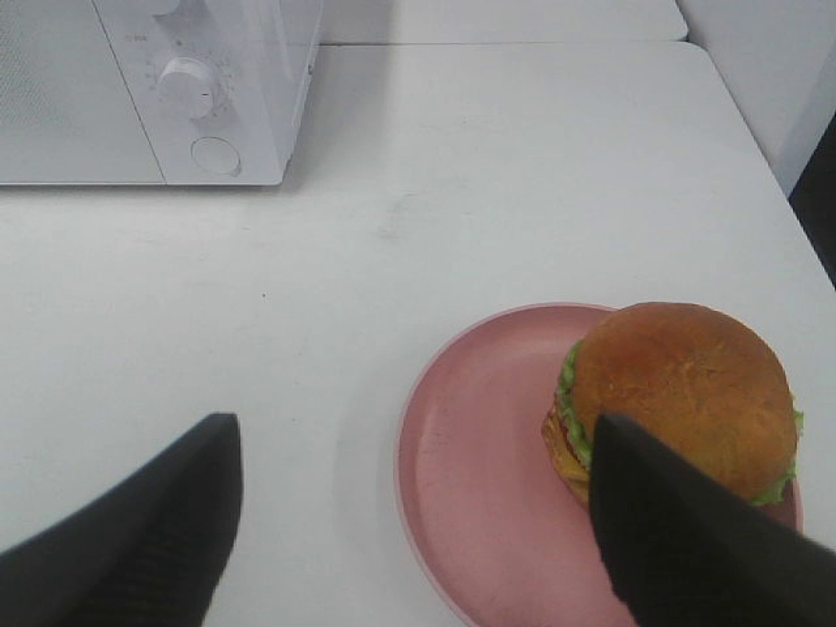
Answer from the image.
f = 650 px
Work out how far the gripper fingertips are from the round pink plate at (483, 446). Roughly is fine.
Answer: Approx. 27 centimeters
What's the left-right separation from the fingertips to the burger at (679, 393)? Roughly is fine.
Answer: 12 centimeters right
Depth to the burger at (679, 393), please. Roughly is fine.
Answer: Approx. 29 centimeters
